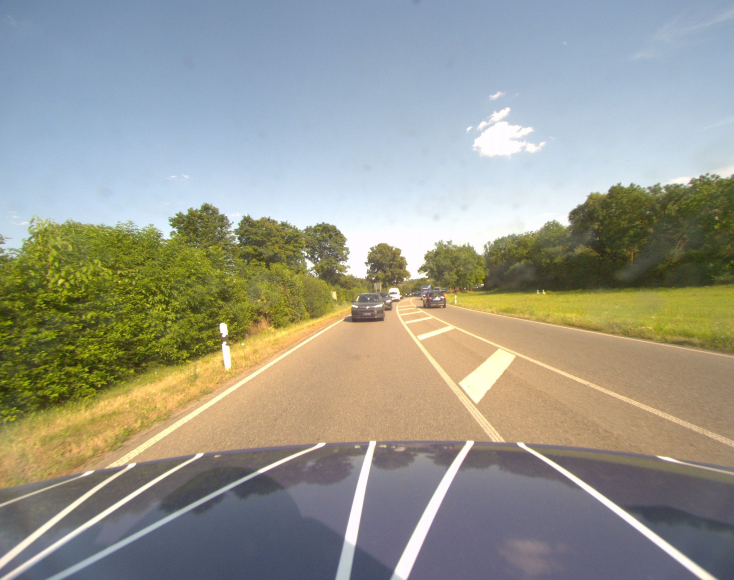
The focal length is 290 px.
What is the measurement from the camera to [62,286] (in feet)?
16.8

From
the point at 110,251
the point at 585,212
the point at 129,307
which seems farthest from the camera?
the point at 585,212

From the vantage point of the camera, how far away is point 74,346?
5042 millimetres

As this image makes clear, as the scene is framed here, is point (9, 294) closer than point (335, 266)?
Yes

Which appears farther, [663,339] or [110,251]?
[663,339]

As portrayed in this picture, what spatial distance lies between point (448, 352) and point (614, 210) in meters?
69.4

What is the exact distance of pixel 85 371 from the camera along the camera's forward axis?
16.6 feet

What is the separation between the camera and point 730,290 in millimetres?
25644

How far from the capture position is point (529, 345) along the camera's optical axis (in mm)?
8198

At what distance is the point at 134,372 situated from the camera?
668 cm

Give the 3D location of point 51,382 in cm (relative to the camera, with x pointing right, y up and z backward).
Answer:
(-494, -146, -458)

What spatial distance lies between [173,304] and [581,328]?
1301cm

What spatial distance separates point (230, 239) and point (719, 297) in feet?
184

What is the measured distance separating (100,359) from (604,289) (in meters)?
57.7

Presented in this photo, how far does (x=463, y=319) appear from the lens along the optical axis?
15.9 m

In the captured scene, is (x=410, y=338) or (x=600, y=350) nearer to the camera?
(x=600, y=350)

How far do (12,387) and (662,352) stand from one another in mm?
12222

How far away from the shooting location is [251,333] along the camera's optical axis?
12.6m

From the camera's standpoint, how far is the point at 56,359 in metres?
4.75

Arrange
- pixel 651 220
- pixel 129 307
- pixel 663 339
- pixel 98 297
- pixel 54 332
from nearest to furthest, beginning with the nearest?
pixel 54 332 → pixel 98 297 → pixel 129 307 → pixel 663 339 → pixel 651 220

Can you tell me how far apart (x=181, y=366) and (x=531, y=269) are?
81.1 meters

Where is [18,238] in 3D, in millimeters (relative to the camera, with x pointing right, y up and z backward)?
(-5632, 816, -4801)

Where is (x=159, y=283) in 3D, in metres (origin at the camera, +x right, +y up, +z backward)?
(-4.56, 0.13, -6.44)
